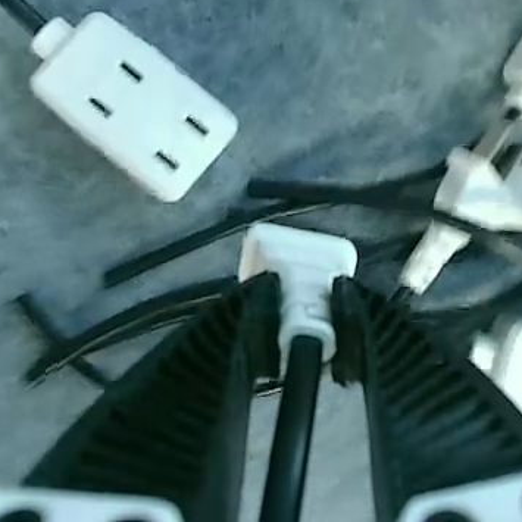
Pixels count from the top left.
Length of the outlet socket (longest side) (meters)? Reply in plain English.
I make the outlet socket about 0.056 meters.
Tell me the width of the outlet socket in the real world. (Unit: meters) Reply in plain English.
I'd put it at 0.029 meters.
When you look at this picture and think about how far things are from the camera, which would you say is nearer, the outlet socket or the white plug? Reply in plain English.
It looks like the white plug is nearer.
